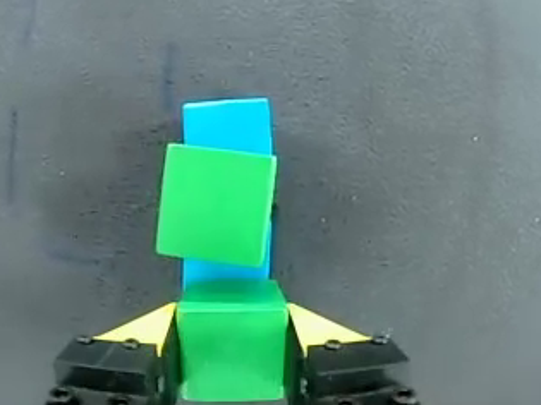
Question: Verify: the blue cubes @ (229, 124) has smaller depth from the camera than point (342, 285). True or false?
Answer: true

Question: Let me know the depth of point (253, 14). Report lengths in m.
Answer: It's 0.150 m away.

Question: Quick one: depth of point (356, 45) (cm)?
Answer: It's 15.3 cm away.

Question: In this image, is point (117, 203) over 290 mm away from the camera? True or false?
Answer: false

